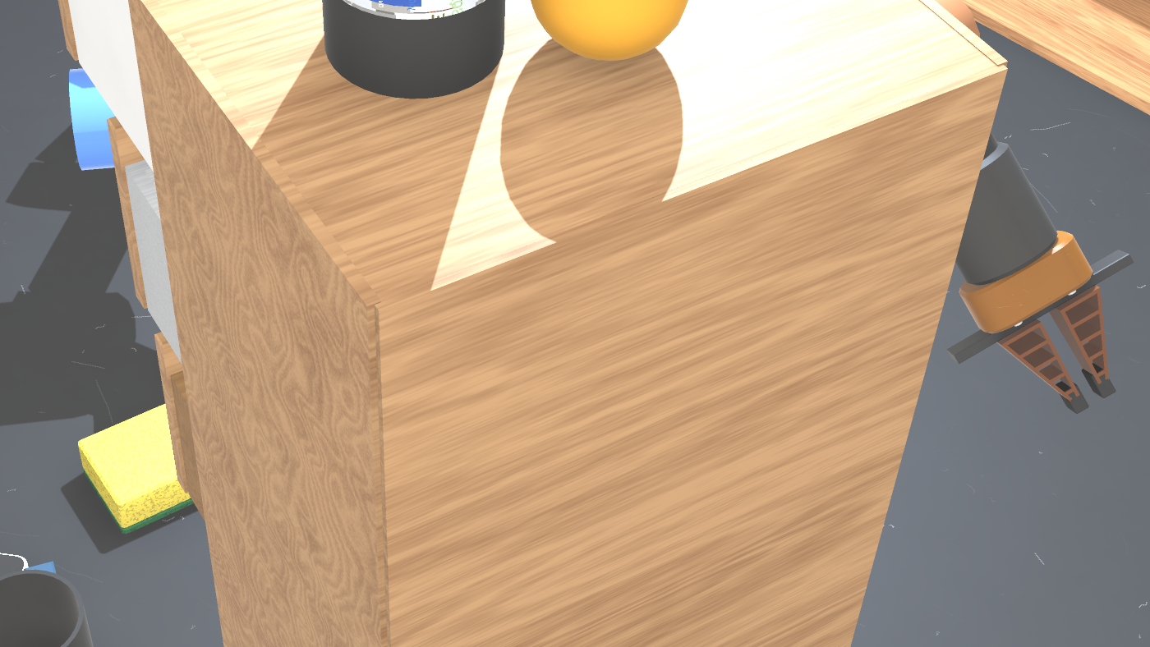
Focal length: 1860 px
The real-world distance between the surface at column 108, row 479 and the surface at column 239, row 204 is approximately five hundred seventy-six millimetres.
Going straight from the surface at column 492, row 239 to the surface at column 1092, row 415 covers eight hundred fifty-four millimetres.
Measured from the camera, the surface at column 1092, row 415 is one thousand four hundred thirty-nine millimetres away.
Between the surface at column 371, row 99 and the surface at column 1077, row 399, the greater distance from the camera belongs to the surface at column 1077, row 399.
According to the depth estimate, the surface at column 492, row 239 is seven hundred eight millimetres from the camera.
